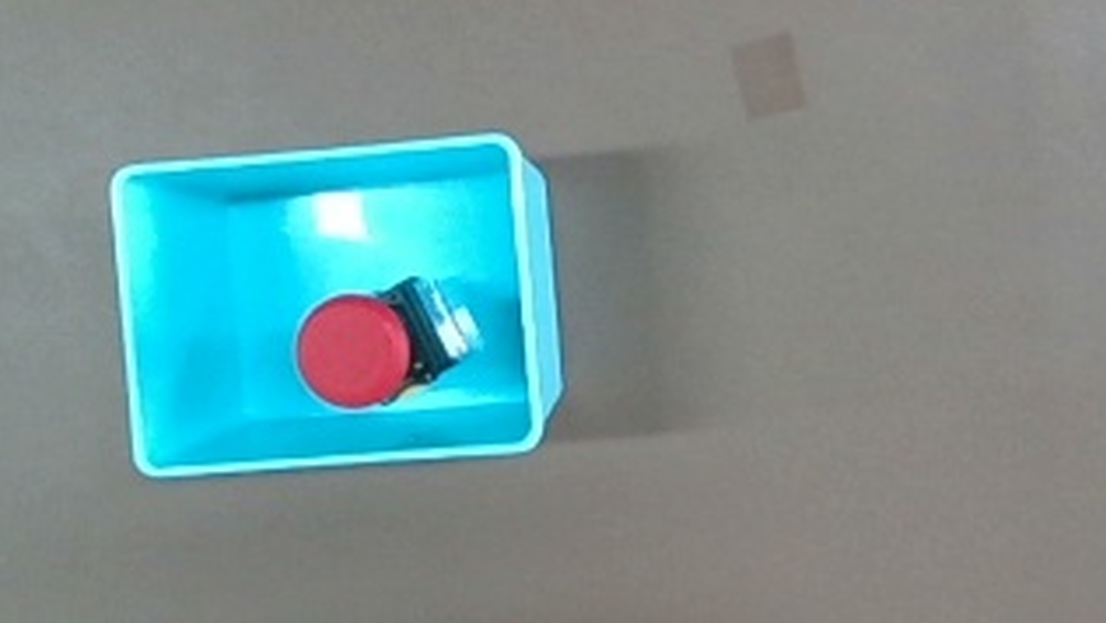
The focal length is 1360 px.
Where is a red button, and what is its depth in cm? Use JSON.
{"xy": [351, 348], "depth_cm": 45.0}
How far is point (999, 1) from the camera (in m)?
0.52
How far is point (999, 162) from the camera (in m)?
0.52
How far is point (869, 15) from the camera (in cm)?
51.8
